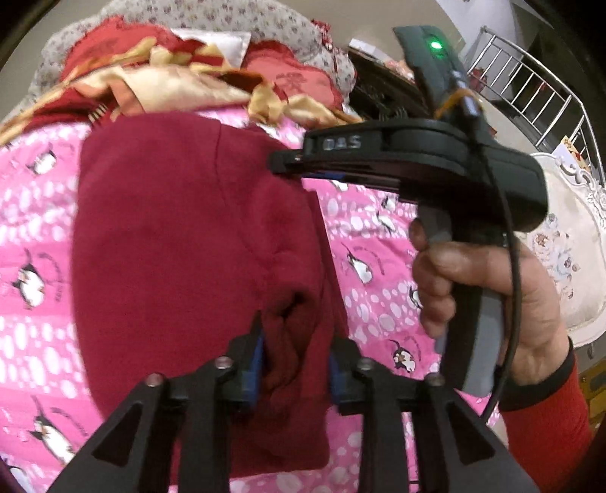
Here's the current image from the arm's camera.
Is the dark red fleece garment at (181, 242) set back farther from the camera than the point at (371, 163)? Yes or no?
yes
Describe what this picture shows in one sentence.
A dark red garment is held up by black gripper jaws over a pink penguin-print bedspread, while a hand on the right grips a black and grey handheld device with a cable.
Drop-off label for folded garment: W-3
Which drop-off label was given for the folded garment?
The folded garment's drop-off label is W-3.
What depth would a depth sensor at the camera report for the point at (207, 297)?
11.6 cm
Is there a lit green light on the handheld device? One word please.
Yes
